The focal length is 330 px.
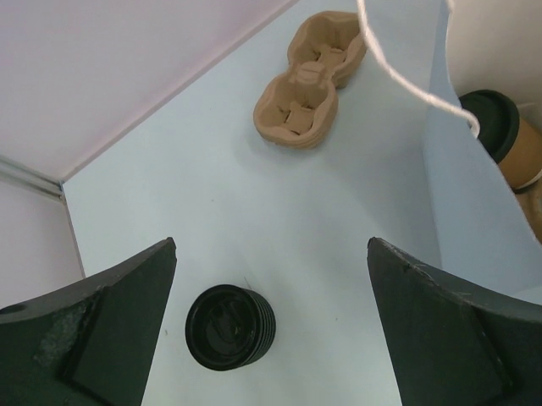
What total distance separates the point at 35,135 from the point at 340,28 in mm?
536

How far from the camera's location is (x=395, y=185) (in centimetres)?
42.3

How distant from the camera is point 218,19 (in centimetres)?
57.6

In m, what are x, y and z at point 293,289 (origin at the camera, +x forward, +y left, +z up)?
(0.421, -0.025, -0.107)

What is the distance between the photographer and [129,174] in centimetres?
58.6

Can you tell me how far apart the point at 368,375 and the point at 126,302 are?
341 mm

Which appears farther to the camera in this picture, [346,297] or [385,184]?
[385,184]

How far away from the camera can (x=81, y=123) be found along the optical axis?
23.49 inches

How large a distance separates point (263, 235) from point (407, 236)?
186 mm

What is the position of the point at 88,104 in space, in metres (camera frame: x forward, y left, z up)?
(0.576, 0.326, 0.178)

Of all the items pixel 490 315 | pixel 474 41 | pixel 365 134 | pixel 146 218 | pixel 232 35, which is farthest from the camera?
pixel 232 35

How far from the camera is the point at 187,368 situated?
43.3 centimetres

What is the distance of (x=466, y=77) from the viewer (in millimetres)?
309

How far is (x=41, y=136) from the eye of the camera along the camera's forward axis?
1.895 feet

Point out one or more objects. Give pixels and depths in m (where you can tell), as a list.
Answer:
- table [212,194]: 0.512 m
- pale paper bag [474,194]
- takeout coffee [500,139]: 0.287 m
- tan pulp cup carrier [312,80]: 0.445 m

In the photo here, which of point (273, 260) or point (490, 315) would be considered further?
point (273, 260)

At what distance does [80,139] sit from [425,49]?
610mm

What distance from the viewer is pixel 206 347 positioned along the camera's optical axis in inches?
14.15
